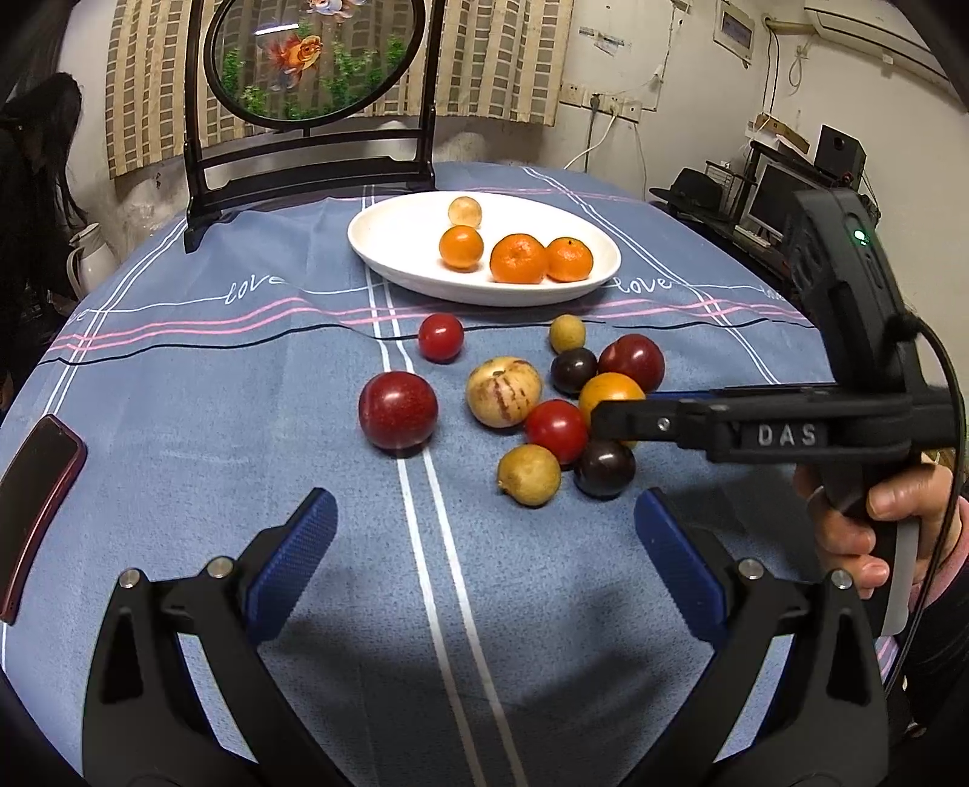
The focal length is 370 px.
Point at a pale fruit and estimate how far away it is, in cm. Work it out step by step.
Location: (502, 389)
Edge pixels: (478, 419), (526, 361)
Size in the image = sqrt((526 - 478)**2 + (419 - 361)**2) = 75 px
Actual size ~ 3.8 cm
Depth = focal length * actual size / size in the image = 370 * 3.8 / 75 = 18.7 cm
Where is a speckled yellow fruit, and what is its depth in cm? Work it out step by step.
Location: (530, 474)
Edge pixels: (505, 455), (555, 493)
Size in the image = sqrt((555 - 505)**2 + (493 - 455)**2) = 63 px
Actual size ~ 2.8 cm
Depth = focal length * actual size / size in the image = 370 * 2.8 / 63 = 16.4 cm
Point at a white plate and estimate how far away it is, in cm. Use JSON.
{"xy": [395, 236], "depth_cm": 34.7}
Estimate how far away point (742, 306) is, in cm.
33.3
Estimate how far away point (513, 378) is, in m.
0.181
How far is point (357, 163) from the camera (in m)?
0.432
